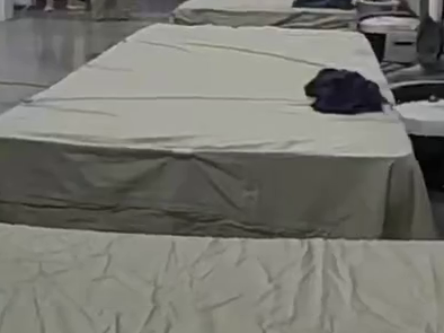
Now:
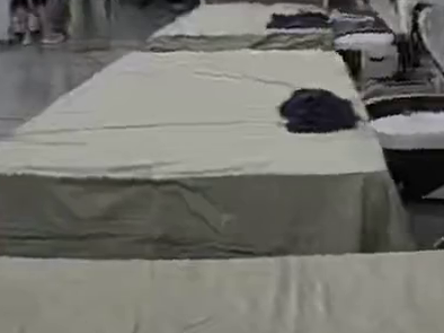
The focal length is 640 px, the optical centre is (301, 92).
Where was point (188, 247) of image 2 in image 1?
[207, 224]
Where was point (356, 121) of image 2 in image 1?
[383, 104]
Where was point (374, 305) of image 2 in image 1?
[401, 294]
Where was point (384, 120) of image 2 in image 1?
[410, 105]
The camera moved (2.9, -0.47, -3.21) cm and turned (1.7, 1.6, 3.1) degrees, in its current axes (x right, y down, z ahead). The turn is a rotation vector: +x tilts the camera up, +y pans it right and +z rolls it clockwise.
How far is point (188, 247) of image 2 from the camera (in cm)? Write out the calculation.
Match in image 1: (207, 224)
Lens distortion: too large to triangulate
Depth by eye ≈ 155.3 cm
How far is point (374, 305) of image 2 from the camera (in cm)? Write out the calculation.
Match in image 1: (401, 294)
Lens distortion: too large to triangulate
Depth by eye ≈ 94.7 cm
